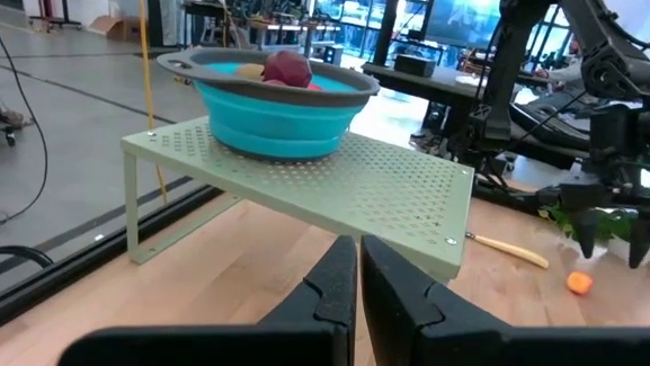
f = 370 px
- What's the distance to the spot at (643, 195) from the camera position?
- The camera is 46.4 cm from the spot at (643, 195).
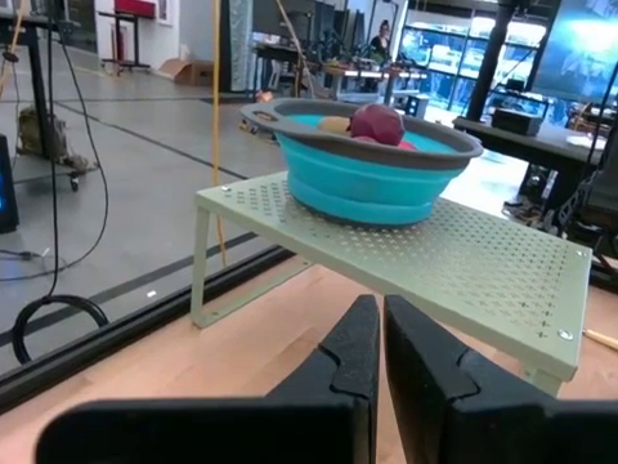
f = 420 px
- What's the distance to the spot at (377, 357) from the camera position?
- The camera is 7.2 cm from the spot at (377, 357).
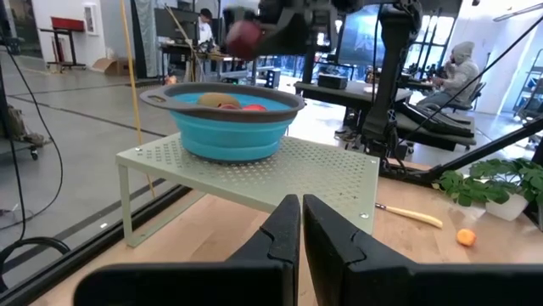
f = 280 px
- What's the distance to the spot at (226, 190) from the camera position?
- The camera is 29.8 cm from the spot at (226, 190).
